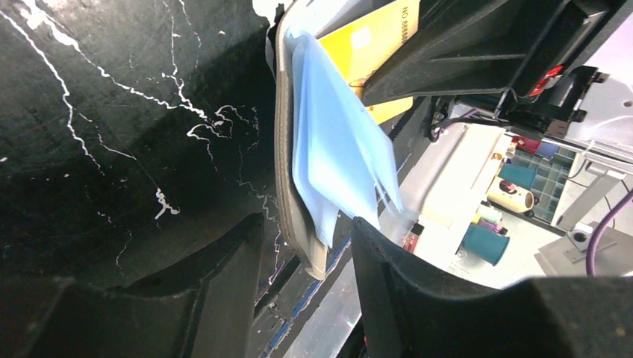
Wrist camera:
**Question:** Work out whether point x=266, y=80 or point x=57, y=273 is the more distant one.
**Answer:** Point x=266, y=80

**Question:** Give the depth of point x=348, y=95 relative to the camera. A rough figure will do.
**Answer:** 12 cm

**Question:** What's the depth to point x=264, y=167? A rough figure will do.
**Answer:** 16 cm

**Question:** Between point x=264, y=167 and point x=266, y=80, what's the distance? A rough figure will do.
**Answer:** 4 cm

